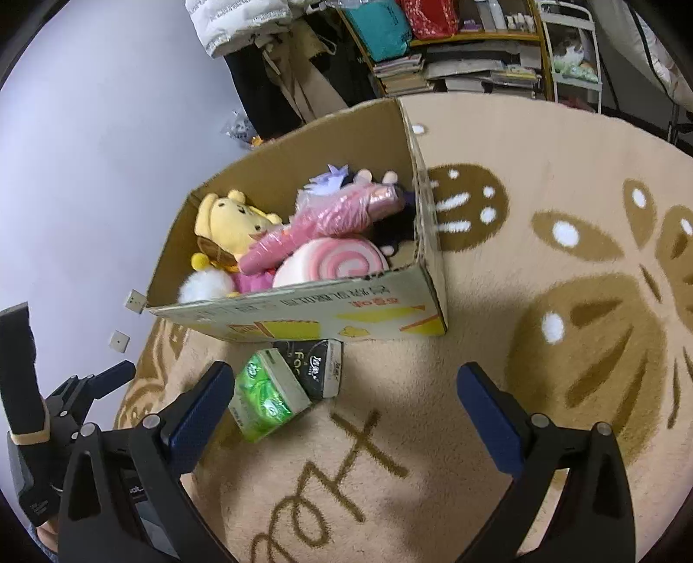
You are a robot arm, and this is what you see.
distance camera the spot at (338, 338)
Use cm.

20.5 cm.

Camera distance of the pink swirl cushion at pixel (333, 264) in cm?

17.3 cm.

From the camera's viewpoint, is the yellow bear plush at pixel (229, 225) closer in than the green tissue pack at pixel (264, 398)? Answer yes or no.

No.

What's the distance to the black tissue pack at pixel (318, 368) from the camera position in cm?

19.5 cm.

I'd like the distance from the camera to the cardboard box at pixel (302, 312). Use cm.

15.0 cm.

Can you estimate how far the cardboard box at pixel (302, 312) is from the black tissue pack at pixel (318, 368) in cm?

6.6 cm.

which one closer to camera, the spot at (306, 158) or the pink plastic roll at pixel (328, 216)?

The pink plastic roll at pixel (328, 216).

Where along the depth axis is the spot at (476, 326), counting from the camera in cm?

17.5 cm.

